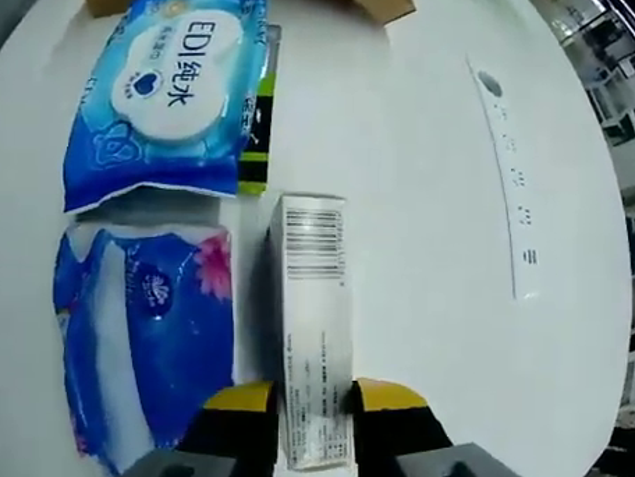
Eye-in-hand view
The real width of the long white carton is roughly 2.7 centimeters.
Comparing how far the long white carton and the blue-and-white wipes pack at (169, 91) are from the camera, the nearer is the long white carton.
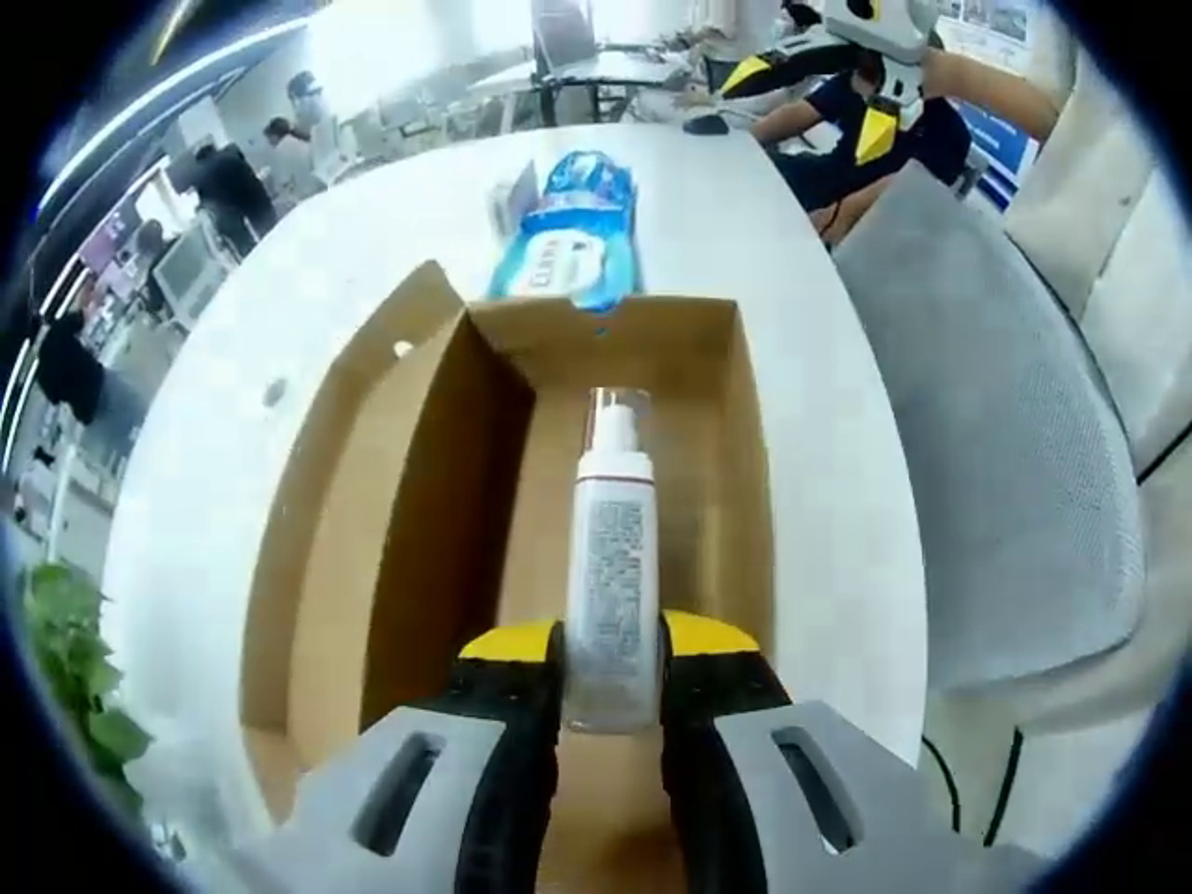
The real width of the white pump bottle is roughly 2.7 centimeters.
Comparing how far the open shoe box and the white pump bottle are from the camera, the nearer is the white pump bottle.
